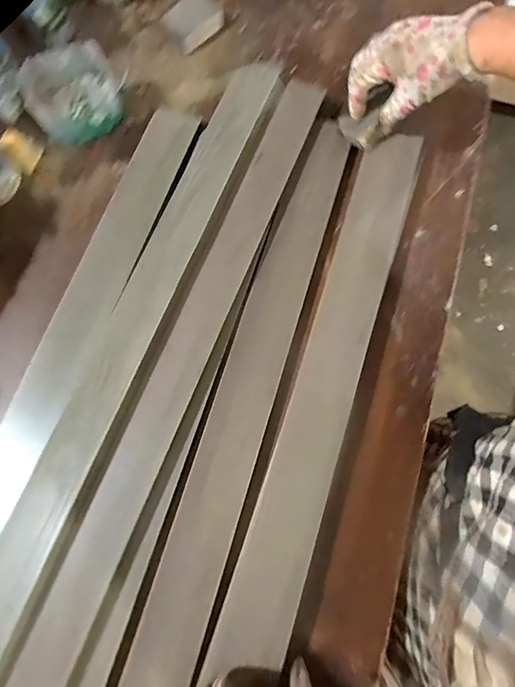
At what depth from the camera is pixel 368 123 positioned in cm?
45.3

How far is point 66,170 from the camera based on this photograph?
49.5cm

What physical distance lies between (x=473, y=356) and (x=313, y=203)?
1.071 metres

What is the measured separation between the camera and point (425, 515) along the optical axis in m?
0.379

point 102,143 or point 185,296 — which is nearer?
point 185,296

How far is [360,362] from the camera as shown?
416 millimetres

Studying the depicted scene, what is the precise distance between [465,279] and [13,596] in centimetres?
135.8

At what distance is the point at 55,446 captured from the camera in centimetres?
41.0

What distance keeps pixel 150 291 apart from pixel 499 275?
49.25 inches

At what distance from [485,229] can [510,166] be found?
209mm

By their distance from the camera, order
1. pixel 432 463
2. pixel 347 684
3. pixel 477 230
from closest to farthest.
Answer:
pixel 347 684, pixel 432 463, pixel 477 230

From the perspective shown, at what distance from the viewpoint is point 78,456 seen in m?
0.394

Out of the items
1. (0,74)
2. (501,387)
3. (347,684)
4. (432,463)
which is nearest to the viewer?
(347,684)

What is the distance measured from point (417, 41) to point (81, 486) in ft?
1.711

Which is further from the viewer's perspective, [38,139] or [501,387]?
[501,387]

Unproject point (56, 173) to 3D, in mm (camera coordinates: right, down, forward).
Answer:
(-251, -212, 492)

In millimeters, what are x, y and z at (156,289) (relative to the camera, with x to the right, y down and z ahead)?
(-107, -57, 417)

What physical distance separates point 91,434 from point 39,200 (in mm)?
294

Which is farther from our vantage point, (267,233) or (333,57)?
(333,57)

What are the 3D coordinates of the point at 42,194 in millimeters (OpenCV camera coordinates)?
(-262, -182, 481)

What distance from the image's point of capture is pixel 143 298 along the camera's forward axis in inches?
16.42

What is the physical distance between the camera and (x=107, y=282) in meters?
0.426

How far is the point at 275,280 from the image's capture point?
0.445 metres
